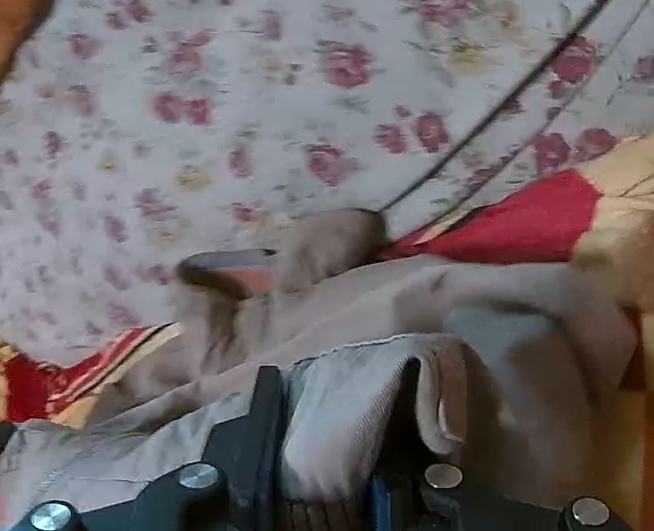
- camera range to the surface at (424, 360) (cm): 9
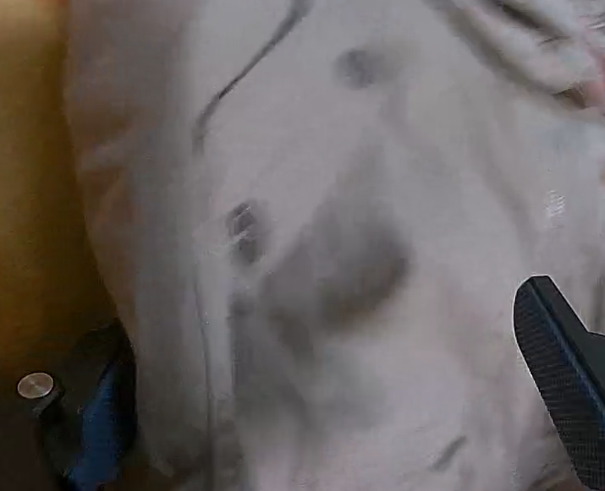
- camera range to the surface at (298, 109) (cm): 15
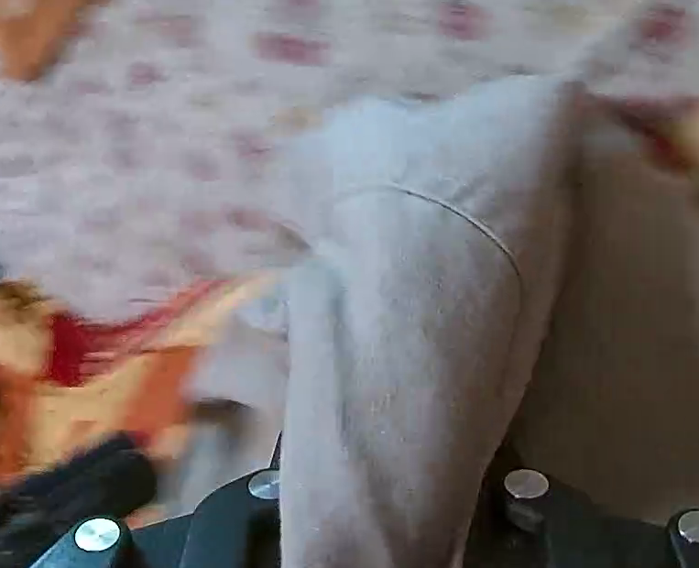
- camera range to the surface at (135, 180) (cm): 54
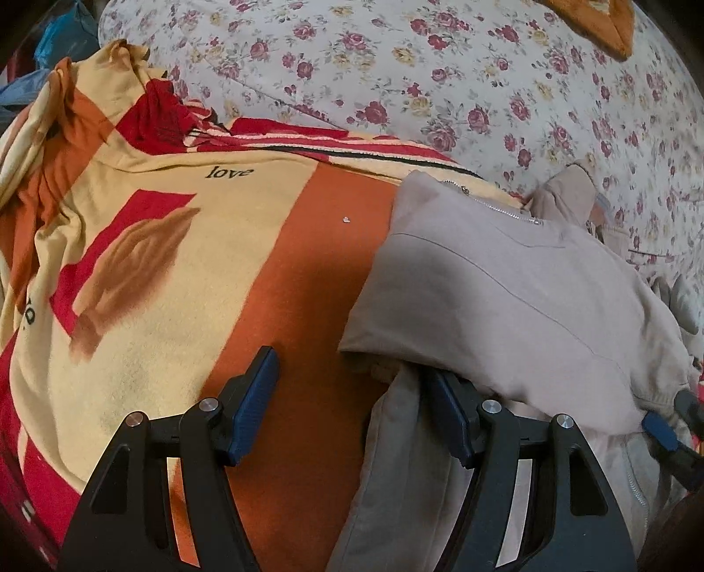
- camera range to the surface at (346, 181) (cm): 23
